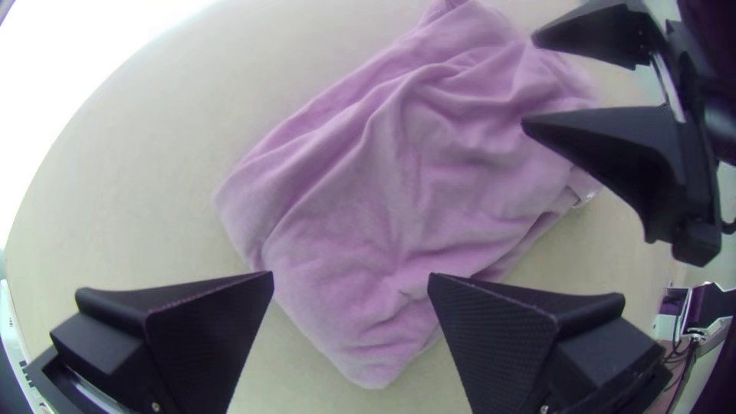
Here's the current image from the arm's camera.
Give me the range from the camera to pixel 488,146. Roughly 13.2 cm
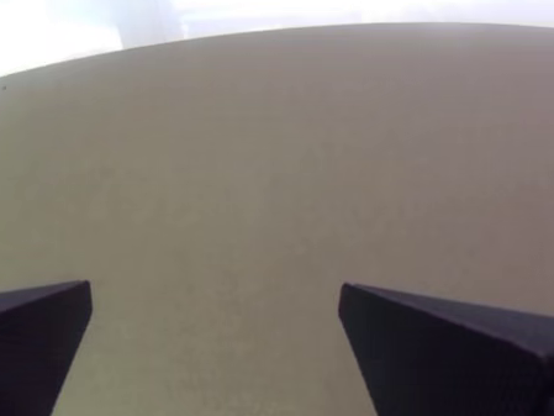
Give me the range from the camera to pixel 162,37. Roughly 74.0 cm
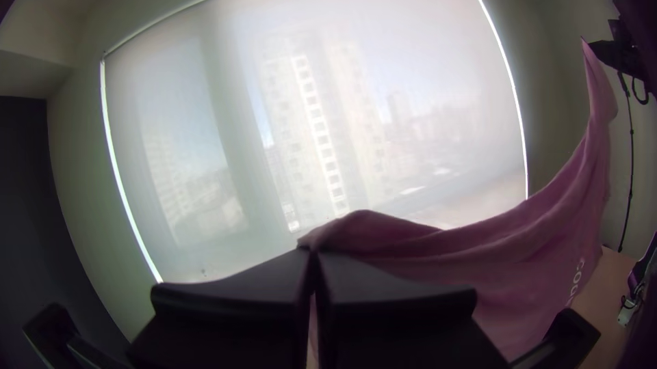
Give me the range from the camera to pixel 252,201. Roughly 80.7 cm
